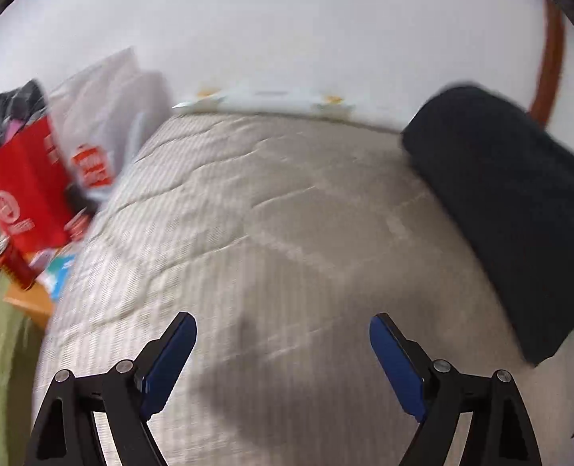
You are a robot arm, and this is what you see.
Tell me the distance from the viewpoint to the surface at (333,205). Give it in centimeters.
23.8 cm
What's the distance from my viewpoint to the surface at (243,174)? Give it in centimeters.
26.0 cm
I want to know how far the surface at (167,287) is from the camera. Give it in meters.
0.158 m
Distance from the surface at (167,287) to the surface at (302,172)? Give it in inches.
7.4 in
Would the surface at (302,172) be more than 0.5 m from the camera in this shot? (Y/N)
N
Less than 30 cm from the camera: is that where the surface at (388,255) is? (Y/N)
Y
